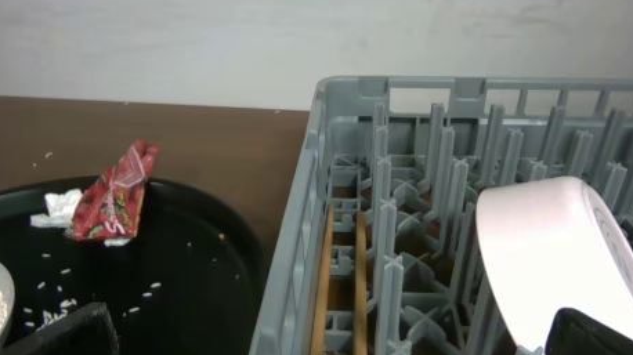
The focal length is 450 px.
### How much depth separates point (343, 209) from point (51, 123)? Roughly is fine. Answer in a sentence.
The extra depth of point (51, 123) over point (343, 209) is 0.22 m.

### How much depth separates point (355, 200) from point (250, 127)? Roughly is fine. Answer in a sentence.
The extra depth of point (250, 127) over point (355, 200) is 0.18 m.

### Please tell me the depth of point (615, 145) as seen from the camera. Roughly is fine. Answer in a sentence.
The camera's distance to point (615, 145) comes out to 0.43 m.

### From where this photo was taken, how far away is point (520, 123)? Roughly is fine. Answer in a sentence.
Measured from the camera, point (520, 123) is 0.44 m away.

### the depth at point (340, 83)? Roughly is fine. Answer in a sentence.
As far as I can tell, point (340, 83) is 0.46 m from the camera.

